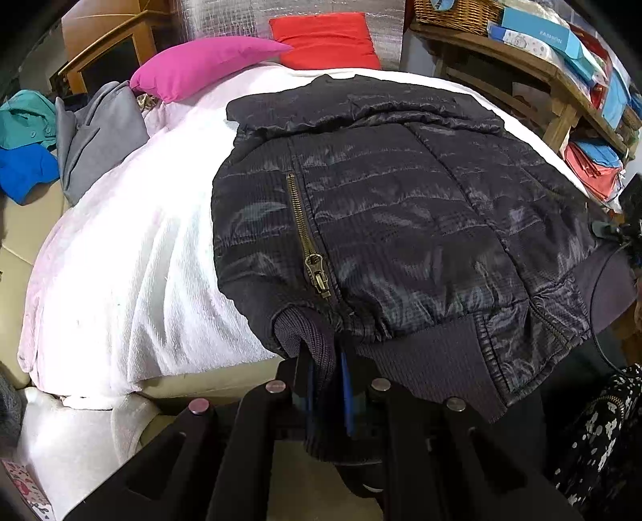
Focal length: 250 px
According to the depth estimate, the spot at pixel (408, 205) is 189 millimeters from the camera.
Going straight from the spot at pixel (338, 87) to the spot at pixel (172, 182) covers 287 millimeters.
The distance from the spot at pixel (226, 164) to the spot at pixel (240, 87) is 489 millimeters.
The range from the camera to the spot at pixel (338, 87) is 310 millimeters.
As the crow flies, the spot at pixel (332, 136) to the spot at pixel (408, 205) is 142 millimeters.
